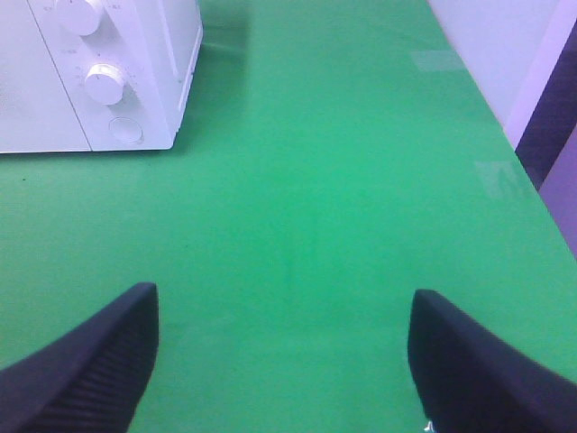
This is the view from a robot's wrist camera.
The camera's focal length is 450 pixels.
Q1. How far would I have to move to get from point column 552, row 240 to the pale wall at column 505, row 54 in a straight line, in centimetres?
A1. 23.1 cm

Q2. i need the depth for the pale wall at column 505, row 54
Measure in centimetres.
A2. 53.3 cm

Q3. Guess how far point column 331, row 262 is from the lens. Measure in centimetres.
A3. 42.1 cm

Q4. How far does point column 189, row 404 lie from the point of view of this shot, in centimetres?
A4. 34.1 cm

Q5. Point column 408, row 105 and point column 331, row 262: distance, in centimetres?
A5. 26.3 cm

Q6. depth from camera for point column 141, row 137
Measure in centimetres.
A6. 49.8 cm

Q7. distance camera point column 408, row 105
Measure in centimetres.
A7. 57.7 cm

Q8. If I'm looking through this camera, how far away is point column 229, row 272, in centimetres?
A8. 41.7 cm

